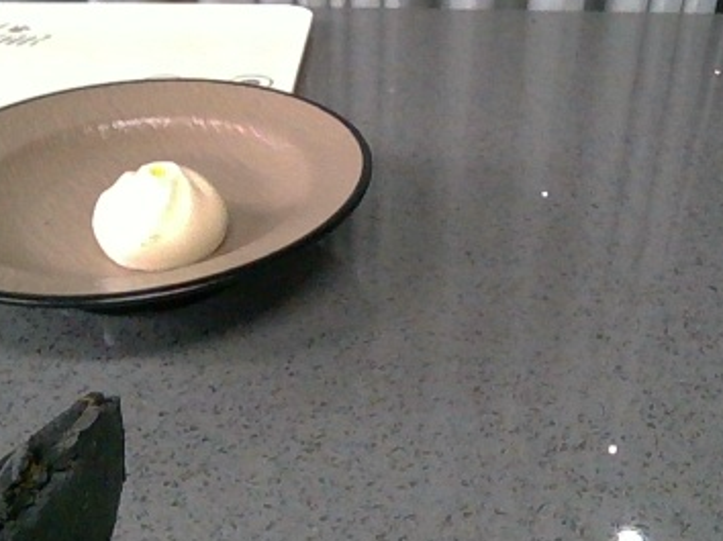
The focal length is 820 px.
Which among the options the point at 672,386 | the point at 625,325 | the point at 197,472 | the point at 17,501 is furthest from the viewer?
the point at 625,325

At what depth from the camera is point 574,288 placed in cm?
38.5

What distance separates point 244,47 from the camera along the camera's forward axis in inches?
26.58

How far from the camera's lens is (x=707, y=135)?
538mm

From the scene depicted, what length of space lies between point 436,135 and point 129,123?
7.75 inches

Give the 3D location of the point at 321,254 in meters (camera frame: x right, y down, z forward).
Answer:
(-0.020, -0.009, 0.412)

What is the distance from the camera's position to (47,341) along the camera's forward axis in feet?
1.158

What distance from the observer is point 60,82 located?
0.611 m

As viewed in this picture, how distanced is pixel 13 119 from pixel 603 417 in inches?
13.15

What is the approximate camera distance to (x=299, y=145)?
1.411 ft

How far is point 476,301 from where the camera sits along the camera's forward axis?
37.7cm

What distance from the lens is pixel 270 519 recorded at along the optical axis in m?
0.272

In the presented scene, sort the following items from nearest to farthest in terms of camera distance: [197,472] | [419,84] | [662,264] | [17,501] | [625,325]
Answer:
[17,501], [197,472], [625,325], [662,264], [419,84]

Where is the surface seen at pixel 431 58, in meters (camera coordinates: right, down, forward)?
(0.059, -0.177, 0.671)

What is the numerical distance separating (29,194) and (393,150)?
22.1cm

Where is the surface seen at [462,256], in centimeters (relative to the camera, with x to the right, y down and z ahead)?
(5.1, -0.7, 41.0)

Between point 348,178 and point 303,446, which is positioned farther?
point 348,178

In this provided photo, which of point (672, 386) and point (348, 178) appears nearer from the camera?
point (672, 386)

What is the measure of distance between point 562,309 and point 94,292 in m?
0.203

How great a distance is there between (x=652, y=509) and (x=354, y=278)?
0.572 feet

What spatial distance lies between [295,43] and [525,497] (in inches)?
19.31

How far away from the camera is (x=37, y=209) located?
39.7cm

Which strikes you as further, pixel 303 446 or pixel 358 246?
pixel 358 246
